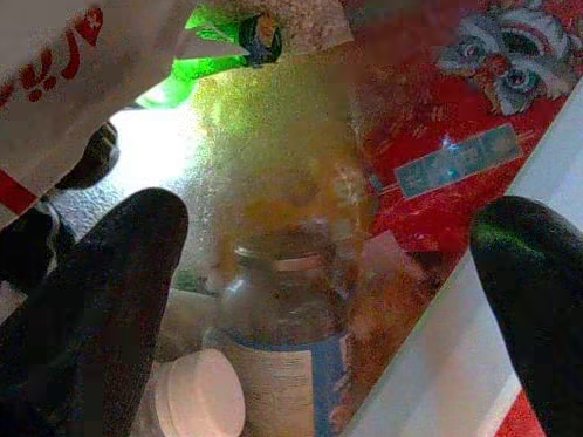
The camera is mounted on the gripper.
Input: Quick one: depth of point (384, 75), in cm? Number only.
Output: 30.7
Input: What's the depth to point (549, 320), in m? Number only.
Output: 0.076
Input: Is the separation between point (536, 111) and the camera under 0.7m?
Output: Yes.
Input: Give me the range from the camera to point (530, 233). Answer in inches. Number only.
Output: 3.3
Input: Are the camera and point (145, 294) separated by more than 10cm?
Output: No.
